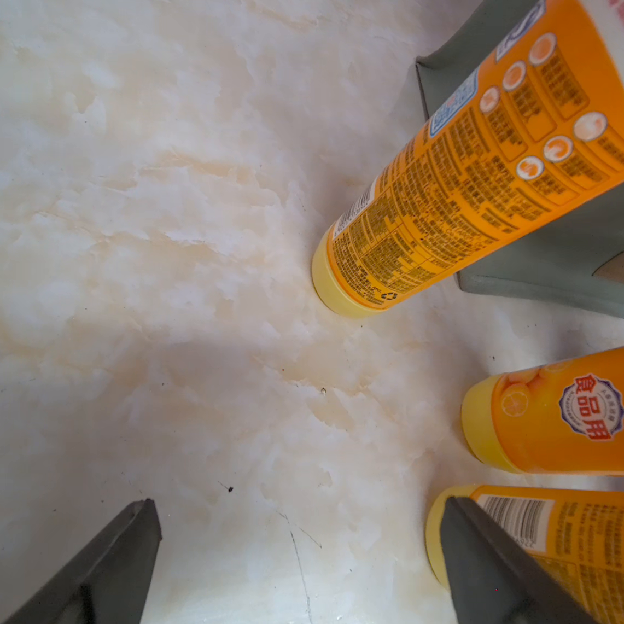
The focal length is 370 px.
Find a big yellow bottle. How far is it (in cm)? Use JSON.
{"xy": [608, 80], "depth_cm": 8.6}
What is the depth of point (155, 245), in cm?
17.5
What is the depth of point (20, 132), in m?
0.164
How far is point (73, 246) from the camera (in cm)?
15.9
